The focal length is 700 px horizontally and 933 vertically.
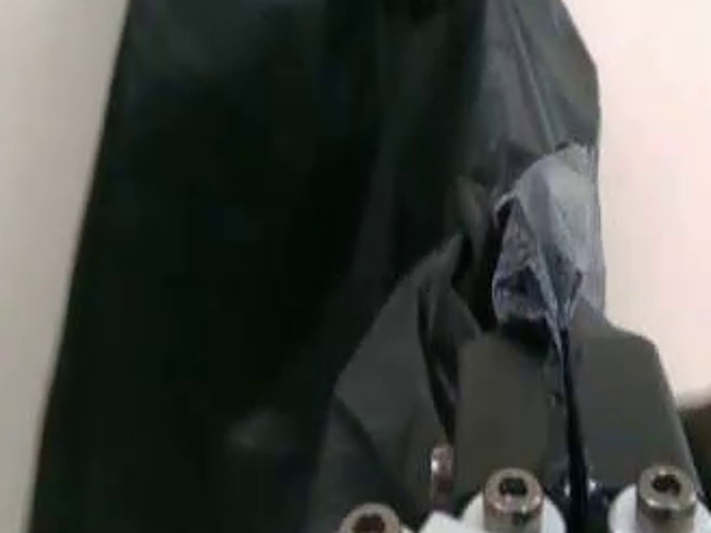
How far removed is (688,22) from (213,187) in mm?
377

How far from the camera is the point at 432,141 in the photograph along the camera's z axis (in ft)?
1.253

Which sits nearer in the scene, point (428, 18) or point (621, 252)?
point (428, 18)

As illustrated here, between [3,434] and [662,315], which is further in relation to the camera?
[662,315]

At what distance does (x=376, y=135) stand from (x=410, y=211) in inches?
1.42

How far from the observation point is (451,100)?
1.255 ft

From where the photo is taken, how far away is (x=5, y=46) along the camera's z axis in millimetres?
367

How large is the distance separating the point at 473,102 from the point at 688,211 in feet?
0.862

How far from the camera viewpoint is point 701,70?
52.6 centimetres

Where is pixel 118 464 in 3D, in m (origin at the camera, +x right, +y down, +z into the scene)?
(-0.113, 0.073, 0.363)

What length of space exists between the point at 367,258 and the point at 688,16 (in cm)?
31.7

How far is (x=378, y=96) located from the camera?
38.9 centimetres

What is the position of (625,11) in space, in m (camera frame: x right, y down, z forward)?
(0.198, -0.140, 0.494)

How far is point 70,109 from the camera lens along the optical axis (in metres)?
0.378

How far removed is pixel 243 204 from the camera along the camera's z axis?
0.368m

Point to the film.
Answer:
(536, 235)

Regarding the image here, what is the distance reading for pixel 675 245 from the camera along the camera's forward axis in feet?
1.751
